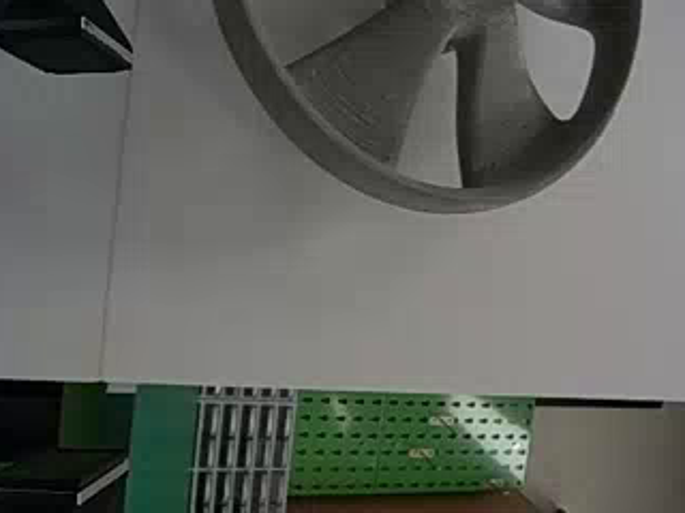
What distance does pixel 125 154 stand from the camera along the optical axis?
0.332 m

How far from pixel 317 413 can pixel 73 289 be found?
1.018 meters

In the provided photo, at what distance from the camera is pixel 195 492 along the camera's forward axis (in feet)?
3.462

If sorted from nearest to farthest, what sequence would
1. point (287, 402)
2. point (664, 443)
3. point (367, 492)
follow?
point (287, 402)
point (367, 492)
point (664, 443)

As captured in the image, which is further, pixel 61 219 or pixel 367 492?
pixel 367 492

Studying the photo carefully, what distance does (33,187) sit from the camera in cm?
32.2

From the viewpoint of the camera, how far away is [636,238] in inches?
16.48

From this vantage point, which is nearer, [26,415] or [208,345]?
[208,345]

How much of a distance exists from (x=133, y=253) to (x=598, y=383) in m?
0.414

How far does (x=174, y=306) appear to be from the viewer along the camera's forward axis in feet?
1.124

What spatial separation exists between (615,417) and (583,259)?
1.528 metres

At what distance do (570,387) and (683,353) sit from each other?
5.23 inches

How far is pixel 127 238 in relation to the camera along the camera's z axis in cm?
33.4

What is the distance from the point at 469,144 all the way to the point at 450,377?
197 mm

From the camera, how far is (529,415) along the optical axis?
1.378m

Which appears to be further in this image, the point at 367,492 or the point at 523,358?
the point at 367,492

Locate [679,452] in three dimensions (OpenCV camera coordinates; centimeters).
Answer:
(128.0, 74.6, 166.6)

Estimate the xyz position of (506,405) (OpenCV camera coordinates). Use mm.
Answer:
(493, 449, 1360)

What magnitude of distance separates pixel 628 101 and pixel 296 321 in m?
0.360

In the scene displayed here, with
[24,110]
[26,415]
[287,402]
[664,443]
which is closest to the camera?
[24,110]

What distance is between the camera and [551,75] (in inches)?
15.54

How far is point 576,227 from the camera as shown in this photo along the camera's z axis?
0.406 meters

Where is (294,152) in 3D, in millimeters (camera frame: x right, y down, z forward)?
(-36, -79, 355)
